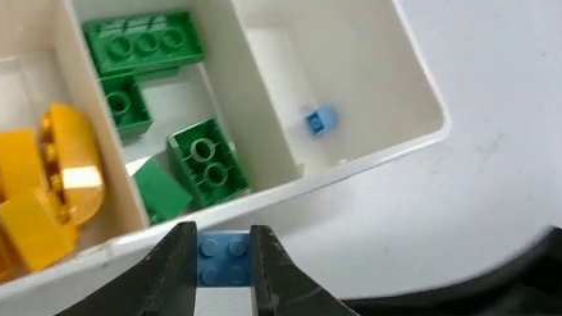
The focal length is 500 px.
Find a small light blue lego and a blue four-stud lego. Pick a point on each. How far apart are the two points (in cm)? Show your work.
Small light blue lego: at (320, 122), depth ≈ 33.9 cm
Blue four-stud lego: at (224, 257), depth ≈ 14.7 cm
Gap across the image ≈ 8.3 cm
Depth gap = 33.9 - 14.7 = 19.2 cm
Straight-line distance = √(gap across the image² + depth gap²) = √(8.3² + 19.2²) = 20.9 cm
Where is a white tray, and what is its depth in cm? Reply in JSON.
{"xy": [402, 59], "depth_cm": 28.8}
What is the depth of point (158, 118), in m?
0.304
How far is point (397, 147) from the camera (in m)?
0.257
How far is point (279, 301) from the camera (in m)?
0.088
